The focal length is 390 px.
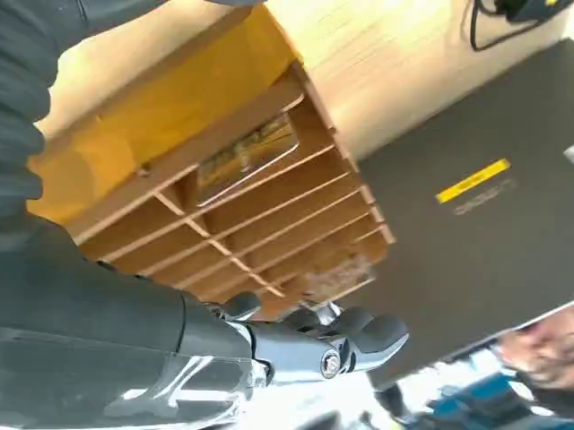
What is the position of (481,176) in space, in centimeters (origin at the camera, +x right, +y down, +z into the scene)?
(17.8, -3.5, 34.7)

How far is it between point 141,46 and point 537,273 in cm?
31.8

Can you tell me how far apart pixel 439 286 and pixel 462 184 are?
0.322 feet

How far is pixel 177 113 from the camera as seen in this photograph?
0.684 feet

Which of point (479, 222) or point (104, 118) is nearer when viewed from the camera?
point (104, 118)

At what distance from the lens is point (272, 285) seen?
0.29 metres

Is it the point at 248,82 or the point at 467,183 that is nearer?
the point at 248,82

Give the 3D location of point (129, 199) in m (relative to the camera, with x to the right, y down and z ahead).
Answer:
(-0.083, -0.008, 0.209)

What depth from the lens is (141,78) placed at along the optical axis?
22.2 centimetres

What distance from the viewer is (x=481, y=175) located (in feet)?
1.14

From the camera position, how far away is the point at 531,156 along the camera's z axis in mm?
333

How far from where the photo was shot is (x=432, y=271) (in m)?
0.33

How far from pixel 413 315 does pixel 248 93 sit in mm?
235

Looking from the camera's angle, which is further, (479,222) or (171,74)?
(479,222)

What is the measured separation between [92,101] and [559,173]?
355 millimetres

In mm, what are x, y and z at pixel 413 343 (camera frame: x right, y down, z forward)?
(105, 107, 317)

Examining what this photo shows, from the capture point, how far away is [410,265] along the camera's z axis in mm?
346

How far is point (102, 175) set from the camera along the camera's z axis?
0.22 metres

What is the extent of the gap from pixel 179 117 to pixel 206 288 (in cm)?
13.0

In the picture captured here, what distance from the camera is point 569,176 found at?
0.31 m

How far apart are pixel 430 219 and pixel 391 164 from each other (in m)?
0.07
